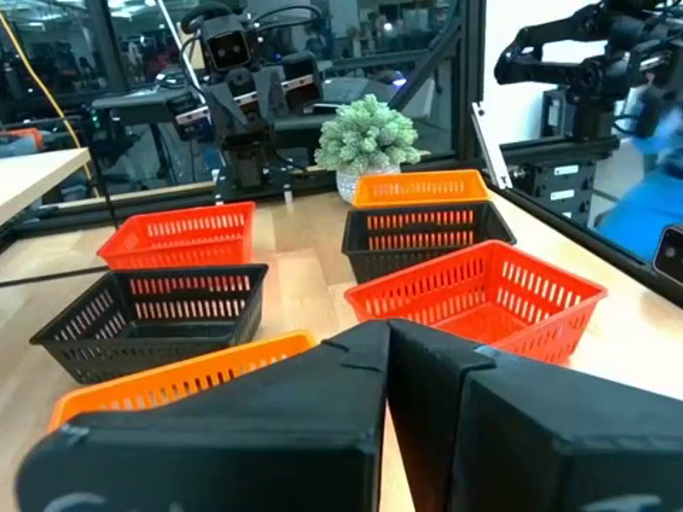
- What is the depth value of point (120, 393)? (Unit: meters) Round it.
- Around 0.28 meters.
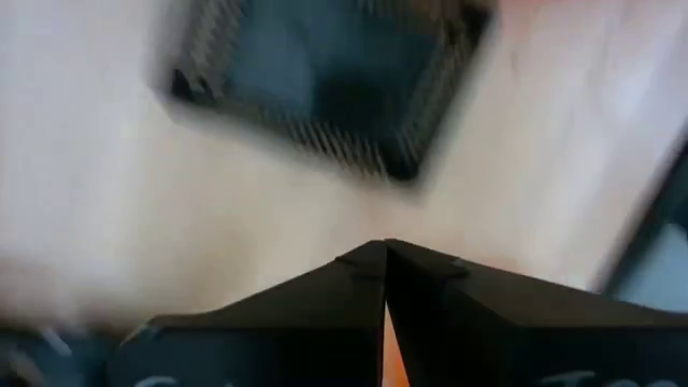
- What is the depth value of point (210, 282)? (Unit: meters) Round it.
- Around 0.27 meters.
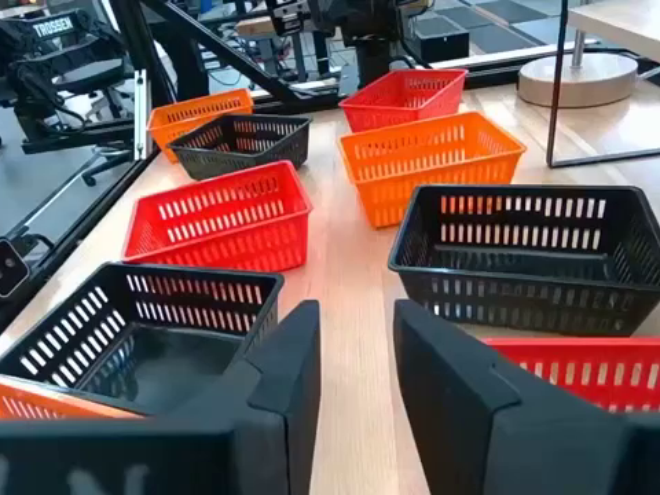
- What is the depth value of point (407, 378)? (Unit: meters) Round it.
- Around 0.10 meters.
